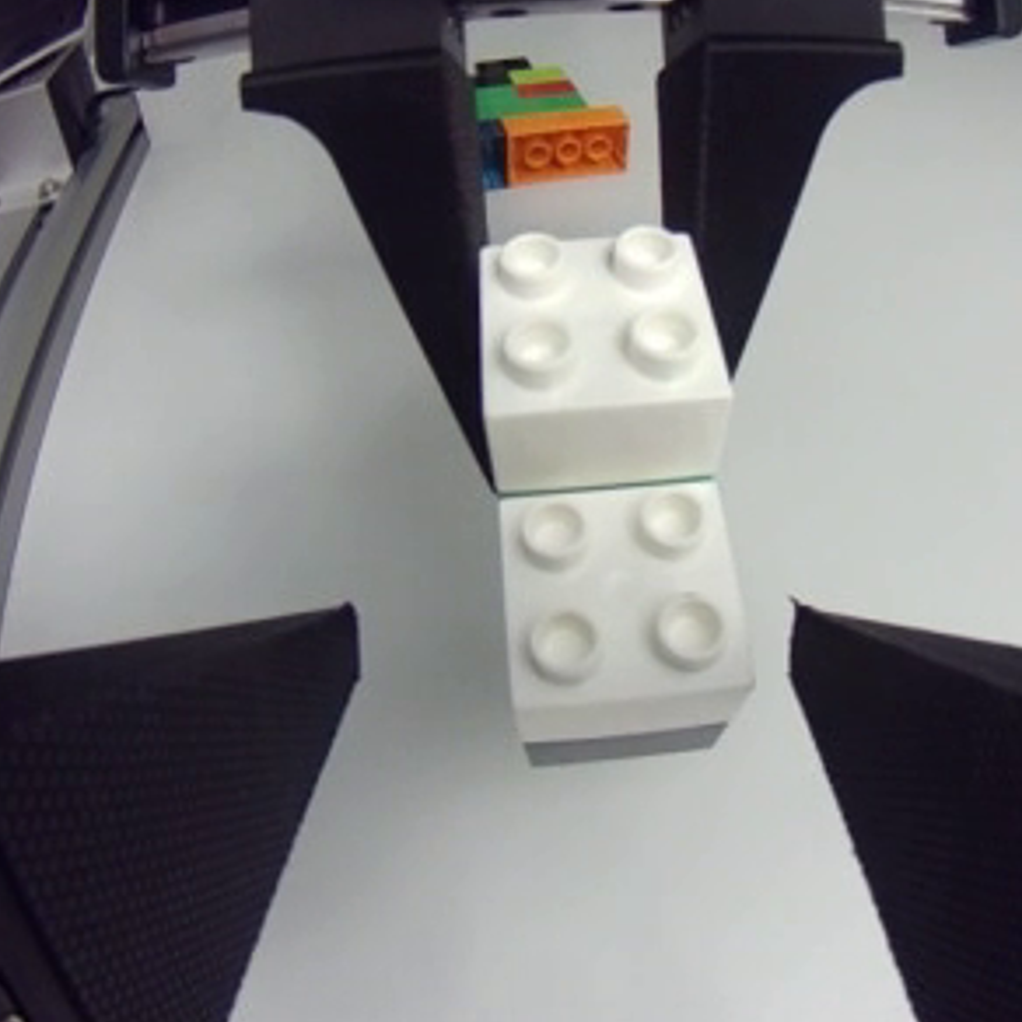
I'm wondering whether the white brick seen at 603,355 is less wide than 6 cm. (Y/N)
Y.
Which of the orange brick seen at 565,145 or the white brick seen at 603,355 is the shorter distance from the camera?
white brick
Find the real distance, not the image one, between the orange brick seen at 565,145 and the white brick seen at 603,355. Report lengths in cm.
31.1
